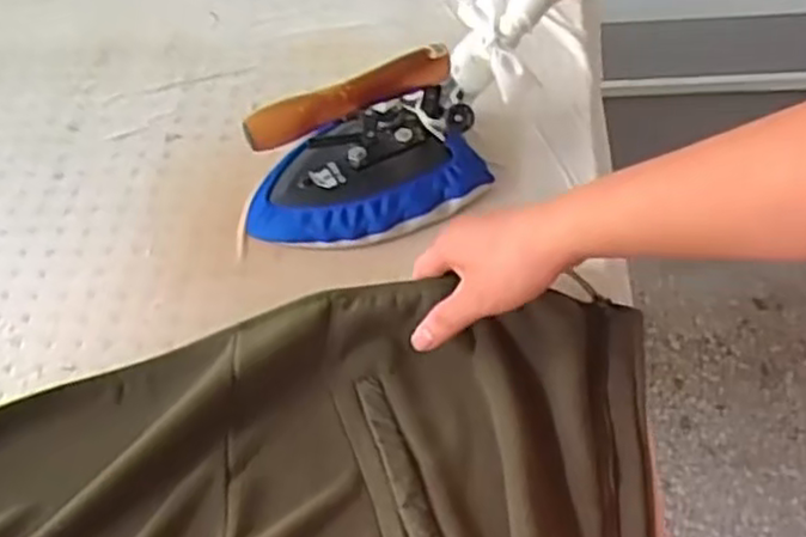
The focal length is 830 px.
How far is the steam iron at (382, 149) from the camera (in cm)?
66.8
